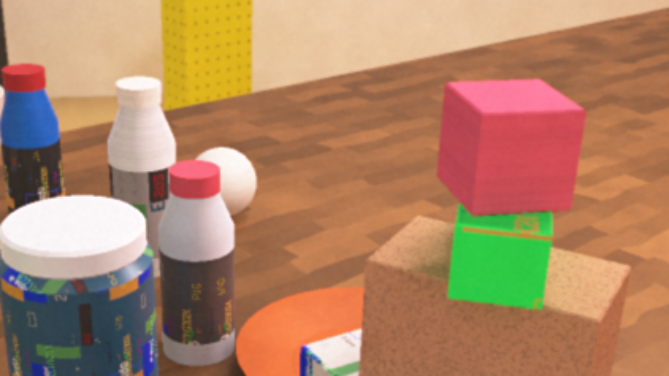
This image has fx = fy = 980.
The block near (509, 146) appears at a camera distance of 32.0 cm.
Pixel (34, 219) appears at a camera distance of 48.4 cm.
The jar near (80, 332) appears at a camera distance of 46.4 cm.
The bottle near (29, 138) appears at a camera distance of 71.5 cm.
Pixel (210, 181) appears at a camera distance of 56.7 cm.
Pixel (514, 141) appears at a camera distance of 32.0 cm.
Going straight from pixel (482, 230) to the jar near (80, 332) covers 22.9 cm.
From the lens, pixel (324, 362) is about 39.0 cm away.
